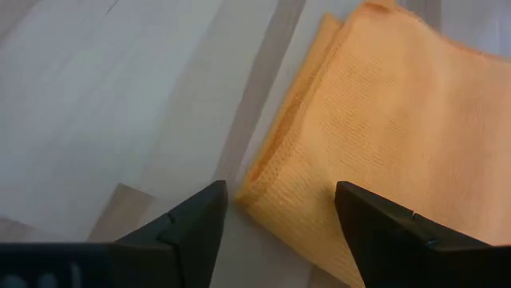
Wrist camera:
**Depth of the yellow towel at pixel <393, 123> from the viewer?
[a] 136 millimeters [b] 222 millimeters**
[a] 136 millimeters

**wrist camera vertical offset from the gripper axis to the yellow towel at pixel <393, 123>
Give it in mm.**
up: 19 millimeters

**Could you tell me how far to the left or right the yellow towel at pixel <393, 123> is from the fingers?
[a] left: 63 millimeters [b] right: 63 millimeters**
[b] right: 63 millimeters

